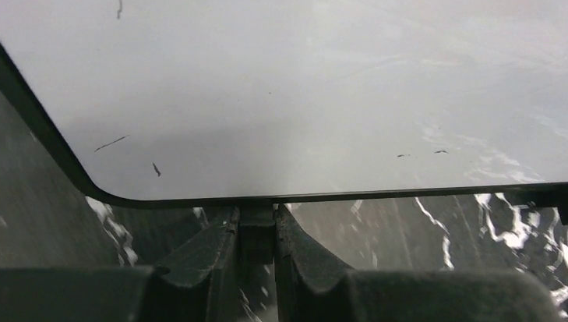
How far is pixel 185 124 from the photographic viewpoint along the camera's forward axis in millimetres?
90

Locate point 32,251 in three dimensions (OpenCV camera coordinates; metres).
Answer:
(-0.105, 0.038, 0.132)

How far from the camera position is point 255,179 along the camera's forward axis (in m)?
0.113

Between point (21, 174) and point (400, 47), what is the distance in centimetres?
14.7

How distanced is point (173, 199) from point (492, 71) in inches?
4.07

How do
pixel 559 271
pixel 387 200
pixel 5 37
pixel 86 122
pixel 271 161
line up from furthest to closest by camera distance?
pixel 559 271 > pixel 387 200 > pixel 271 161 > pixel 86 122 > pixel 5 37

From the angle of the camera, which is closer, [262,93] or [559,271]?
[262,93]

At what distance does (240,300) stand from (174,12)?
0.127 meters

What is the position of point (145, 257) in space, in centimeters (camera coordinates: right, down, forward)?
(-6.1, 4.2, 14.2)

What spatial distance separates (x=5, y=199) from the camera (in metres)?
0.129

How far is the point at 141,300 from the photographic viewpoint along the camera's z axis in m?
0.032

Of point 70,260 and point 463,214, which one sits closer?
point 70,260

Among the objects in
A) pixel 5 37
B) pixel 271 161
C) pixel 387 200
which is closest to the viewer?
pixel 5 37

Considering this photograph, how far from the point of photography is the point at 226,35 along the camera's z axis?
0.071 meters

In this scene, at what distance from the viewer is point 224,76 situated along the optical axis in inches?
3.12

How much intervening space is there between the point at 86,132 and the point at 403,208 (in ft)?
0.466

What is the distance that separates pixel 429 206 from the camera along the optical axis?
0.172 m

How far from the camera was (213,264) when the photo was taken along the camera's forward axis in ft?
0.254

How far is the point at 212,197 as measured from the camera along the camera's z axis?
0.394ft

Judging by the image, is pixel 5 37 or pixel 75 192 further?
pixel 75 192

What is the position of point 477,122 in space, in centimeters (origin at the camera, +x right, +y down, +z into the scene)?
(5.7, -1.1, 10.3)

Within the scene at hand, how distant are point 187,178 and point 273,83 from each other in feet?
0.149
